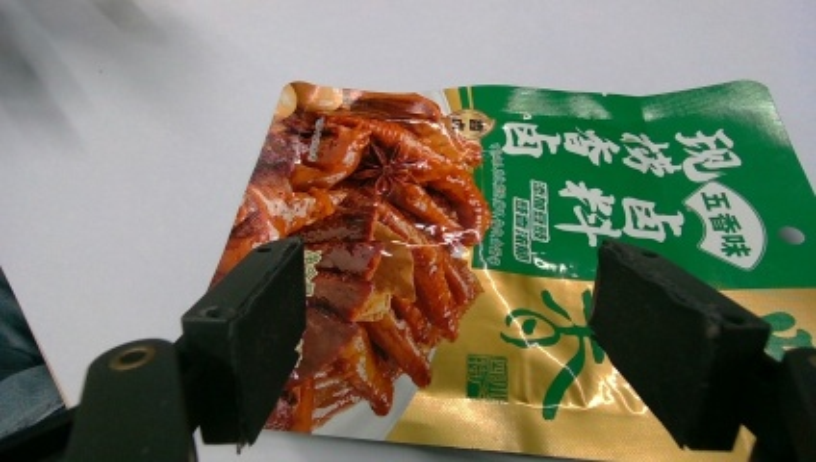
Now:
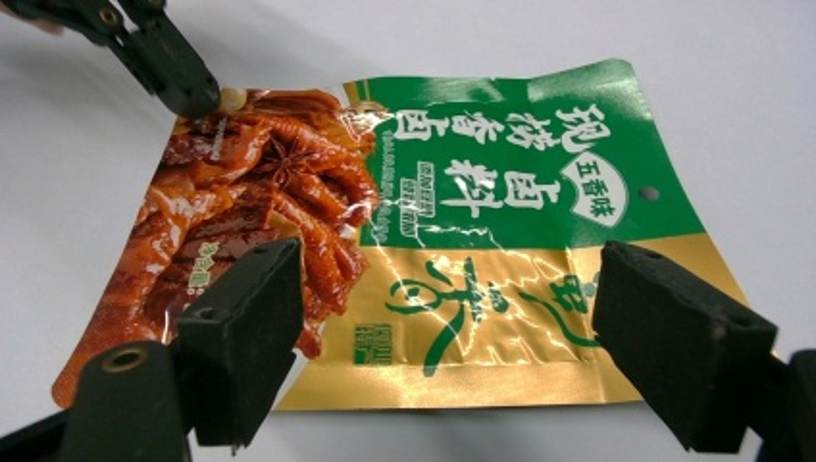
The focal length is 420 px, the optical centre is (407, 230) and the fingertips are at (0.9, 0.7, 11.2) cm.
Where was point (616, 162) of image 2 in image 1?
[750, 196]
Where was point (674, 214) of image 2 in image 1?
out of view
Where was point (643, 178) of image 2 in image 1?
[784, 216]
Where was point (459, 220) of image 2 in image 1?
[576, 247]
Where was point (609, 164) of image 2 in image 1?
[741, 198]
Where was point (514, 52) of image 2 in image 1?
[623, 66]
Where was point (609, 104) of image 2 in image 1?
[739, 130]
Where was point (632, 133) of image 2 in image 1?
[768, 165]
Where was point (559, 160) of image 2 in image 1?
[681, 189]
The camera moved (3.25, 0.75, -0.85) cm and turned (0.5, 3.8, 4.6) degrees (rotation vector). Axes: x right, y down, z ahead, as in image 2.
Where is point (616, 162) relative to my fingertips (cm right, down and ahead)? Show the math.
Match in image 1: (750, 196)
Lens distortion: small
Without the rotation = (750, 196) rotated by (-0.5, -3.8, -4.6) degrees = (702, 176)
Parallax in x = 702 − 616 = 86 px
Pixels from centre = 702 − 407 = 295 px
Depth = (focal length × move right − pixels from centre × move ahead) ÷ parallax = (420 × 3.25 − 295 × (-0.85)) ÷ 86 = (1365 − (-250.75)) ÷ 86 = 1615.75 ÷ 86 = 18.8 cm
Right of the camera = (x − centre x) × depth ÷ focal length = (616 − 407) × 18.8 ÷ 420 = 9.4 cm
Down from the camera = (y − centre y) × depth ÷ focal length = (162 − 230) × 18.8 ÷ 420 = -3.0 cm
From the fingertips = (right, down, depth) − fingertips = (9.4, -3.0, 18.8) − (0.9, 0.7, 11.2) = (8.5, -3.7, 7.6) cm
Between the fingers? no
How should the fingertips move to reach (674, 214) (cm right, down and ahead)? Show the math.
Match in image 1: out of view, so can't triangulate
Estimated depth ≈ 16.5 cm
Right of the camera = (x − centre x) × depth ÷ focal length = (674 − 407) × 16.5 ÷ 420 = 10.5 cm
Down from the camera = (y − centre y) × depth ÷ focal length = (214 − 230) × 16.5 ÷ 420 = -0.6 cm
From the fingertips = (right, down, depth) − fingertips = (10.5, -0.6, 16.5) − (0.9, 0.7, 11.2) = (9.6, -1.3, 5.3) cm
Between the fingers? no
